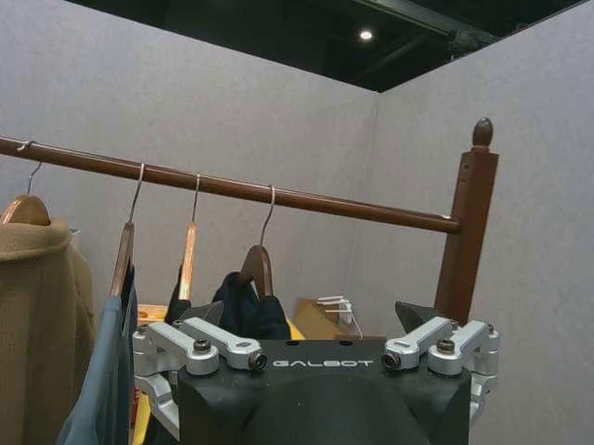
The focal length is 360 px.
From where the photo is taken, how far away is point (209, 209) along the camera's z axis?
1273mm

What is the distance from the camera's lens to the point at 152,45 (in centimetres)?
114.0

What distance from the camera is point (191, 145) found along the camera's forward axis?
1208 mm

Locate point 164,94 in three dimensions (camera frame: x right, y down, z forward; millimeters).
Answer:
(-414, -423, 1165)

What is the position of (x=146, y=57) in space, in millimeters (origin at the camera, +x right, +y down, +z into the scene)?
(-464, -529, 1139)

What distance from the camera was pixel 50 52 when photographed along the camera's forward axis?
42.15 inches

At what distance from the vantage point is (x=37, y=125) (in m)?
1.085

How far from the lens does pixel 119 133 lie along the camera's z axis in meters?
1.145

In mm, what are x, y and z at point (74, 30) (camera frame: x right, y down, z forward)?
(-656, -586, 1081)

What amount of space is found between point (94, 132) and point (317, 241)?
0.829 meters

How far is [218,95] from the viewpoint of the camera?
1.210 metres

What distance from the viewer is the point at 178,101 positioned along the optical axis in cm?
117.9

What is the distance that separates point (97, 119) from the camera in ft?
3.678
